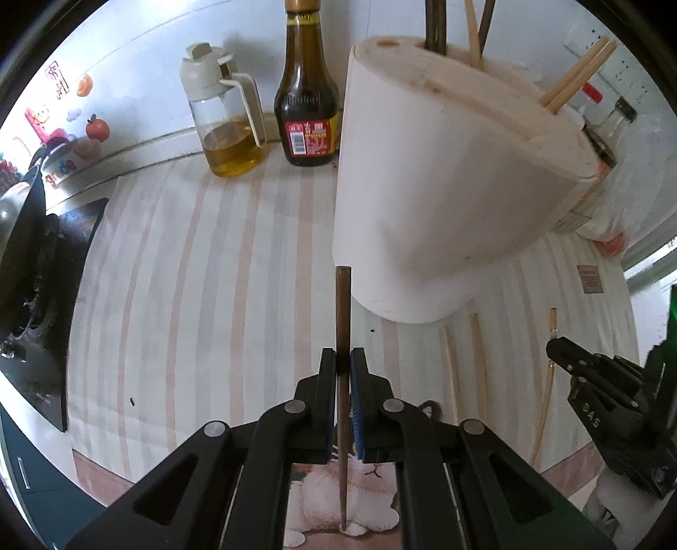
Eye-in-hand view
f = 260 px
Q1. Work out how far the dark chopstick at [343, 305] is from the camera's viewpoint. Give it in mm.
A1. 109 mm

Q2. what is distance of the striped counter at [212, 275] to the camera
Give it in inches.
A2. 9.9 in

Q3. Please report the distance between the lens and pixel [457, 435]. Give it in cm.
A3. 6.6 cm

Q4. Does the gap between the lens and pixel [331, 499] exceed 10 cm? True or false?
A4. true

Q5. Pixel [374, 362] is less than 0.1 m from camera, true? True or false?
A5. false

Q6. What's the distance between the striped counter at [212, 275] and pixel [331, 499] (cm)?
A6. 25.2 cm

